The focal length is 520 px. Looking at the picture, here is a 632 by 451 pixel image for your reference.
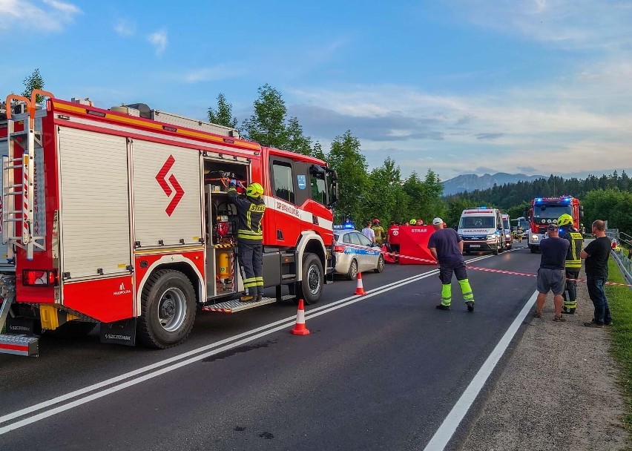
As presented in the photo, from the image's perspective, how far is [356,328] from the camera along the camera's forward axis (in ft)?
27.8

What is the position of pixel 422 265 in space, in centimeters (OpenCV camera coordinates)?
(414, 157, 2014)

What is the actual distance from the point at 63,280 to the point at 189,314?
2109mm

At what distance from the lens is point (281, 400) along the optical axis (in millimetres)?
5094

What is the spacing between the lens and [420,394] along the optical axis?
5273 millimetres

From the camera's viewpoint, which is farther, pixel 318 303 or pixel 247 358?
pixel 318 303

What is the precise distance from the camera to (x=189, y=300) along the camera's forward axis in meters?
7.48

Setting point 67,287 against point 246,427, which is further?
point 67,287

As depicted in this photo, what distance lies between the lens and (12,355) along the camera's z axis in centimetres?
697

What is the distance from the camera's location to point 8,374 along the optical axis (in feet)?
19.9

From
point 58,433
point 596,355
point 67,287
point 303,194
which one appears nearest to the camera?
point 58,433

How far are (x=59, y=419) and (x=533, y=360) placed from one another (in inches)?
211

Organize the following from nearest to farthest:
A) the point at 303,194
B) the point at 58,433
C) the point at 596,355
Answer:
the point at 58,433 → the point at 596,355 → the point at 303,194

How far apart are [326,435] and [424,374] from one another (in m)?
2.06

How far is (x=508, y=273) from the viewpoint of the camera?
1673cm

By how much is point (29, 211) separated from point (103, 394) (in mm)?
2152

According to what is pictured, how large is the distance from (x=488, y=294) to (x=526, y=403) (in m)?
7.33

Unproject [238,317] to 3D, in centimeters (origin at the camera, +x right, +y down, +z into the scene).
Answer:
(-144, 172, 962)

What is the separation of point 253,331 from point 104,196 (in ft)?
10.8

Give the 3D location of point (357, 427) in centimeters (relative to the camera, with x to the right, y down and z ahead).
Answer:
(36, 173, 443)

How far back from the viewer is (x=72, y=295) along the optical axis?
5.82m

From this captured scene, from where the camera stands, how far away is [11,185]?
5898 millimetres
